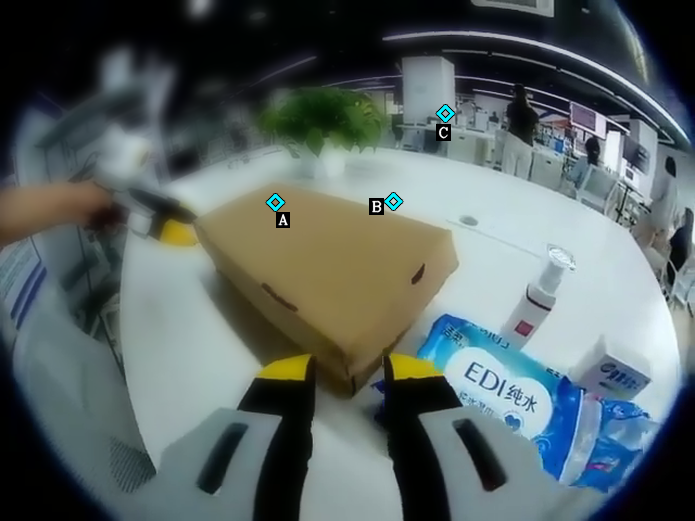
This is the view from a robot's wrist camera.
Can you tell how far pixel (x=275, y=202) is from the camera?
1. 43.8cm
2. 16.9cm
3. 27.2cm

3

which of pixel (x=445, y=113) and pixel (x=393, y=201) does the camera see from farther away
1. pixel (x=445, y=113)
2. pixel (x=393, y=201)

1

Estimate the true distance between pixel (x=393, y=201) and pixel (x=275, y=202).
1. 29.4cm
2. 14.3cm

1

